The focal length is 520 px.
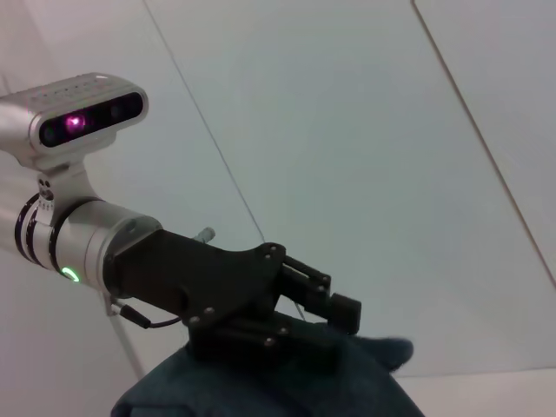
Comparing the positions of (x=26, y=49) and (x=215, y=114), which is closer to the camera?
(x=215, y=114)

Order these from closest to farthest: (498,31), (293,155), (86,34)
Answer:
(498,31) < (293,155) < (86,34)

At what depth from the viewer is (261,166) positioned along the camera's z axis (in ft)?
2.240

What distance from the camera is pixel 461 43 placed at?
45.2cm

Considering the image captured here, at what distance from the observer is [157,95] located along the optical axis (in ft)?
2.614

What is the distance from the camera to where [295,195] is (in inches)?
25.87

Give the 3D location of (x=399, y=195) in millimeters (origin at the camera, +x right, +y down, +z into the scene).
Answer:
(121, -15, 552)

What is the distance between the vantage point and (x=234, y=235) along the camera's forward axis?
30.62 inches

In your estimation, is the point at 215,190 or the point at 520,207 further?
the point at 215,190

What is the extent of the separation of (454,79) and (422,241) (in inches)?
6.77

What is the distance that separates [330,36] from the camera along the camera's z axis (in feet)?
1.763

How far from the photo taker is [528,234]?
0.477 m

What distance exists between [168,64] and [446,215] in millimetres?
449

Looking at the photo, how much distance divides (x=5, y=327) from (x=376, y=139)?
98.5cm

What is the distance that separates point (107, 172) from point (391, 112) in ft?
2.167

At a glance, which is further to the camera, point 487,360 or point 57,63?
point 57,63

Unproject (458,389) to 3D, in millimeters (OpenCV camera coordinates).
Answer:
(193, 199, 588)

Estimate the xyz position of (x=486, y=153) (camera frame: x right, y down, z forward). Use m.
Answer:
(0.181, -0.051, 0.473)

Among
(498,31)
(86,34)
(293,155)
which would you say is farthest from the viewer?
(86,34)

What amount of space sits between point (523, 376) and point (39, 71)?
1022 mm

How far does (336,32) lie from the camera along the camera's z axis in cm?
53.1

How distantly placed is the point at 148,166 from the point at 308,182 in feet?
1.196

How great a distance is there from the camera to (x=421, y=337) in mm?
614
